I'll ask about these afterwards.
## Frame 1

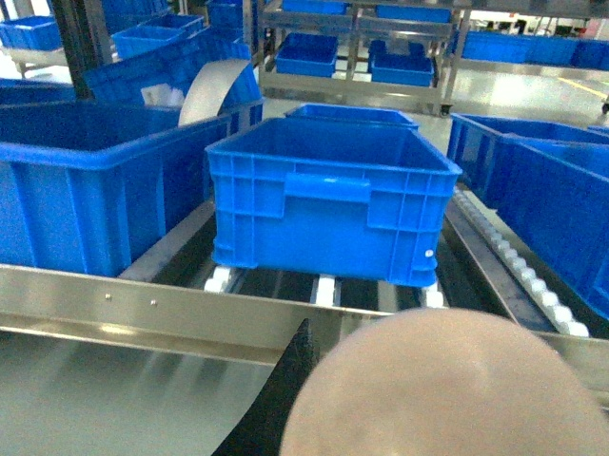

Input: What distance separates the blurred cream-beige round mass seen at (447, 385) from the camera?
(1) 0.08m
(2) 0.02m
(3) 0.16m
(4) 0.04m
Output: (1) 0.08m
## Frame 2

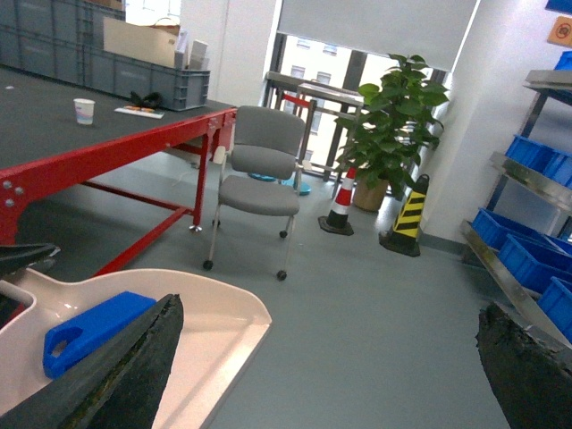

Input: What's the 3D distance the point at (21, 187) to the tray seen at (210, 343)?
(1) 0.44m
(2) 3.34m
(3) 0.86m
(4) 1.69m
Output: (3) 0.86m
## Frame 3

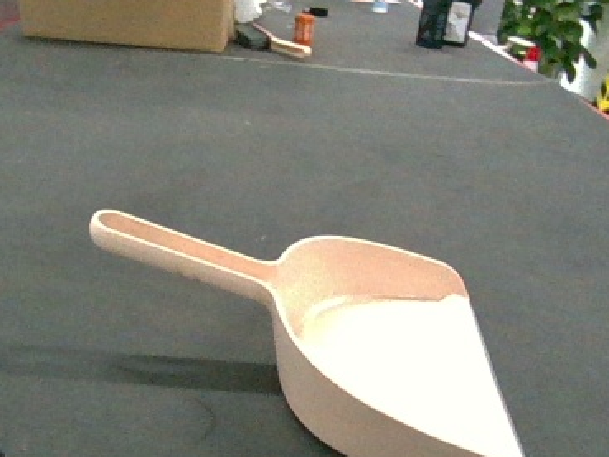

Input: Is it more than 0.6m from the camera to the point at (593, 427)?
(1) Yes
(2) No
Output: (2) No
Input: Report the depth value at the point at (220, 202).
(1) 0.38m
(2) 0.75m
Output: (2) 0.75m
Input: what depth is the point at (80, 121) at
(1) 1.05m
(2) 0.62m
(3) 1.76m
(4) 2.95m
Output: (1) 1.05m
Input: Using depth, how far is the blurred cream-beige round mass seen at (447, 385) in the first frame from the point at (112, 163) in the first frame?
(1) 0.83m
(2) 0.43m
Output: (2) 0.43m
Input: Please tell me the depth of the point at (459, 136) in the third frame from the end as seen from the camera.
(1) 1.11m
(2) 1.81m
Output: (1) 1.11m
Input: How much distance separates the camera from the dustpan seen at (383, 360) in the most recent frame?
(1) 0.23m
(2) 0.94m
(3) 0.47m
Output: (3) 0.47m
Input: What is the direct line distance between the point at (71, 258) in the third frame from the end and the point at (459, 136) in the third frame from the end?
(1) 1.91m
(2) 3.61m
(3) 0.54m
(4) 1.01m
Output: (4) 1.01m
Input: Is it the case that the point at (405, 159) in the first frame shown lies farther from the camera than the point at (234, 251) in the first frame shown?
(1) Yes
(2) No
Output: (1) Yes
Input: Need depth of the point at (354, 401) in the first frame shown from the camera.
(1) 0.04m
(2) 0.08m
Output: (2) 0.08m
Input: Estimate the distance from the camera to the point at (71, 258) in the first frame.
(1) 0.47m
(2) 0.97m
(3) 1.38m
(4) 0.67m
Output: (1) 0.47m
